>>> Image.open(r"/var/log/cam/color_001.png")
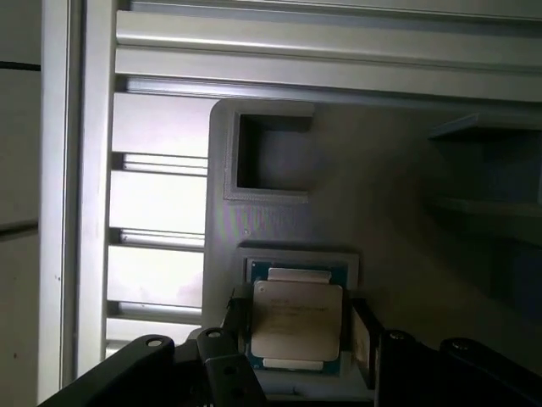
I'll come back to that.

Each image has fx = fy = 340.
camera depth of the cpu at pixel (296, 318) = 6 in
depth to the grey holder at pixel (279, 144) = 6 in
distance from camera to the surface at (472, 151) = 6 in
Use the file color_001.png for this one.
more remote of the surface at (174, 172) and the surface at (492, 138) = The surface at (174, 172)
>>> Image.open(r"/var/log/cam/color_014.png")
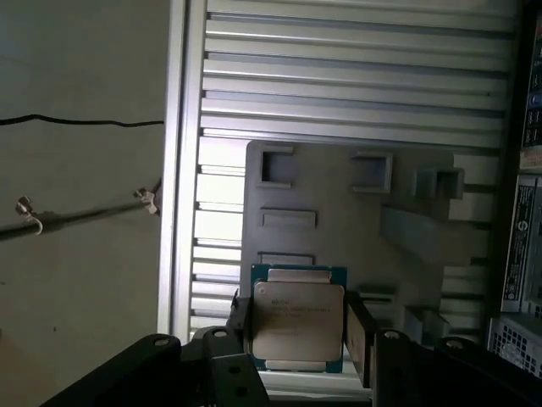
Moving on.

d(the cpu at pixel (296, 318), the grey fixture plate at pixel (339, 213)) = 8 in
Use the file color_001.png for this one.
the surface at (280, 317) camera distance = 6 in
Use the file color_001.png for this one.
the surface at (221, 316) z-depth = 7 in
